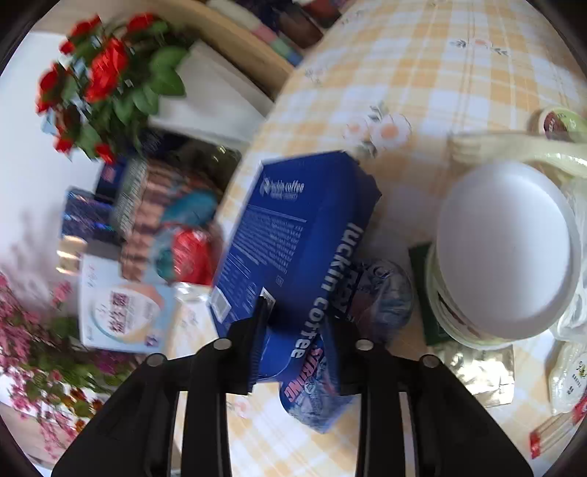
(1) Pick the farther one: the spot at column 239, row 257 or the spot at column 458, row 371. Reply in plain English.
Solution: That's the spot at column 239, row 257.
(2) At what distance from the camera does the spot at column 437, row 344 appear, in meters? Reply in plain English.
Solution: The spot at column 437, row 344 sits about 0.097m away.
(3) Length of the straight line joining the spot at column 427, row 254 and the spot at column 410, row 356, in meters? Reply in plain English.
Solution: It comes to 0.063m.
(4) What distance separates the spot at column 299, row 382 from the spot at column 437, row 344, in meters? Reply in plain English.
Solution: 0.084m or so.
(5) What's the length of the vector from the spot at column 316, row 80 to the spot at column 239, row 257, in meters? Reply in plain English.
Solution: About 0.260m apart.
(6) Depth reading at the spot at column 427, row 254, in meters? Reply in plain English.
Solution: Roughly 0.115m from the viewpoint.
